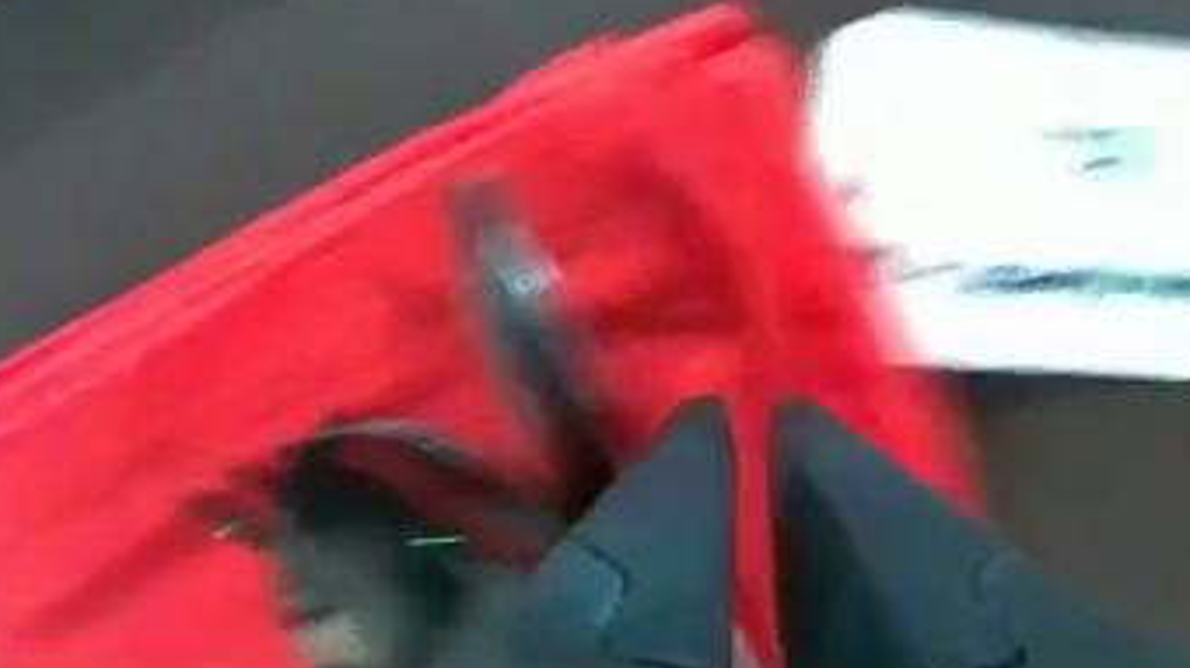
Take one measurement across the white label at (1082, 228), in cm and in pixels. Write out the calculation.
True size ≈ 3.7 cm
Edges: (1068, 373), (1102, 32)
Apparent size = sqrt((1102 - 1068)^2 + (373 - 32)^2) = 343 px
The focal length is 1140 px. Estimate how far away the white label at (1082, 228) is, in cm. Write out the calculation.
Depth = focal length * true size / apparent size = 1140 * 3.7 / 343 = 12.3 cm
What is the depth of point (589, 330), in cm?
12.3
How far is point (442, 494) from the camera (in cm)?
12.8
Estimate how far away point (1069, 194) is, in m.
0.12
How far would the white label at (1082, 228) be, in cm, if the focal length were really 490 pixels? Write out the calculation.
Depth = focal length * true size / apparent size = 490 * 3.7 / 343 = 5.3 cm
